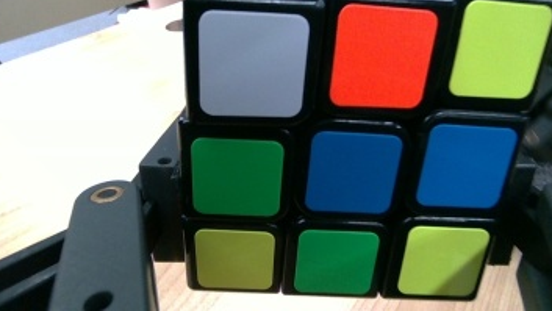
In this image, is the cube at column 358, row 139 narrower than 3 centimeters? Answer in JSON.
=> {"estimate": true}
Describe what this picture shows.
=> A black-framed puzzle cube with scrambled coloured stickers is between the dark gripper's jaws, above a pale wooden surface.
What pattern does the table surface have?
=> It has a light wood-grain pattern.
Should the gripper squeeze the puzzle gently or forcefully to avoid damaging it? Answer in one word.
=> Gently
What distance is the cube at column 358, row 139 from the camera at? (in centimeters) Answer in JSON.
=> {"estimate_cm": 6.6}
